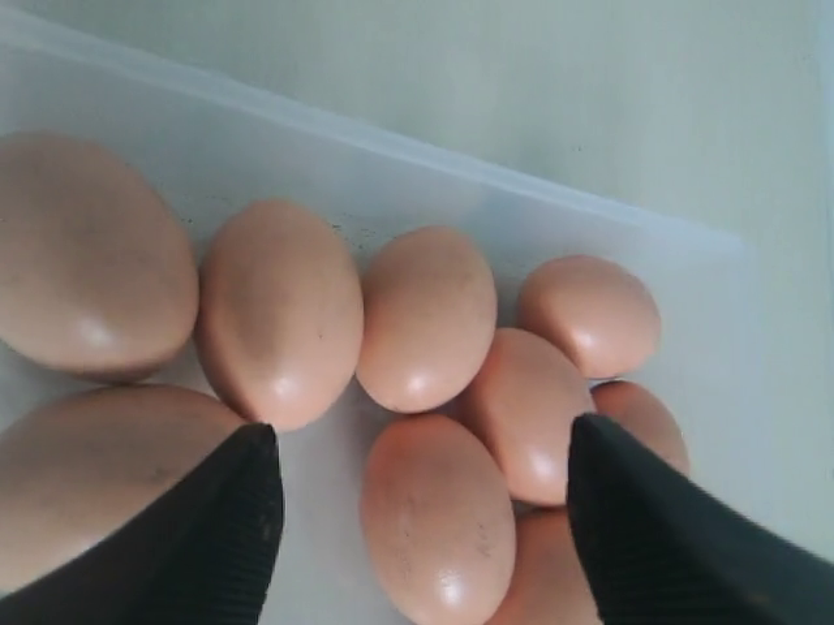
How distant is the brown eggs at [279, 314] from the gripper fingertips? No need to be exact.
Roughly 0.05 meters.
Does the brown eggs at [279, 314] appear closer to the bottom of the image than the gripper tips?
No.
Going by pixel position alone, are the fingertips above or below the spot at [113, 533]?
Above.
